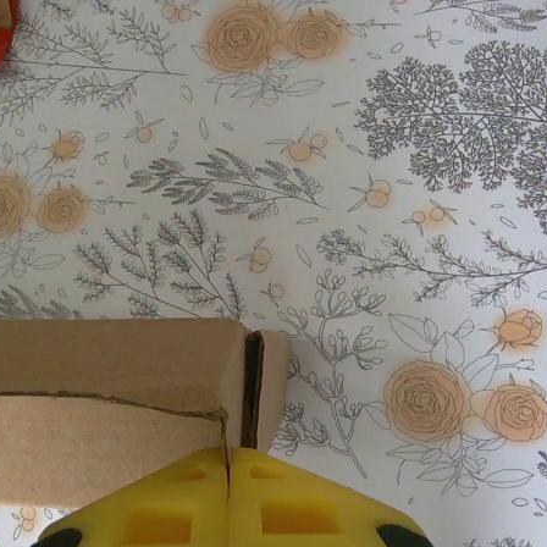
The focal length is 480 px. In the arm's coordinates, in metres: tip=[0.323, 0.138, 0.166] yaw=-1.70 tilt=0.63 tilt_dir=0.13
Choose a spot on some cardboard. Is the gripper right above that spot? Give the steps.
Cardboard: pixel (49, 414)
Going straight down, the gripper lands at: (279, 412)
Error right in the image ≈ -0.040 m
Error up in the image ≈ 0.011 m
Image right, in the arm's axes = (cos(yaw), sin(yaw)) = (cos(-1.70), sin(-1.70)) = (-0.129, -0.992)
Image up, in the arm's axes = (-sin(yaw), cos(yaw)) = (0.992, -0.129)
Move = error right × image right + error up × image up = -0.040 × (-0.129, -0.992) + 0.011 × (0.992, -0.129) = (0.016, 0.038) m
Goal = tip + move = (0.323, 0.138) + (0.016, 0.038) = (0.339, 0.176) m
Distance to move = √(0.016² + 0.038²) = 0.041 m
Lined up (within 0.02 m)? 0.041 ≥ 0.02, so no
